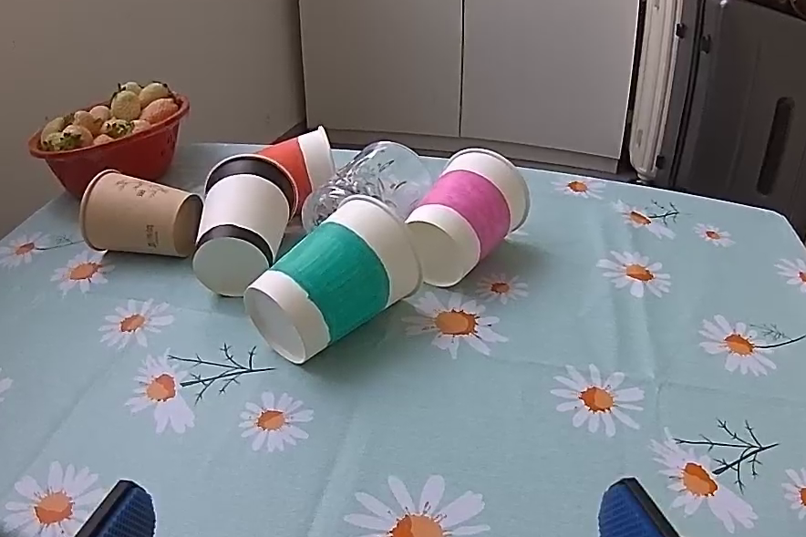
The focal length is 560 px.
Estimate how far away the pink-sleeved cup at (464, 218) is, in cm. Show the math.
Actual size ≈ 6.0 cm
Opposite edges: (434, 185), (493, 249)
Size in the image = sqrt((493 - 434)^2 + (249 - 185)^2) = 87 px
Distance = focal length * actual size / size in the image = 560 * 6.0 / 87 = 38.6 cm
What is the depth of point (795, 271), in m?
0.399
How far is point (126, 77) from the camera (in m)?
0.952
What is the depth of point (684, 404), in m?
0.293
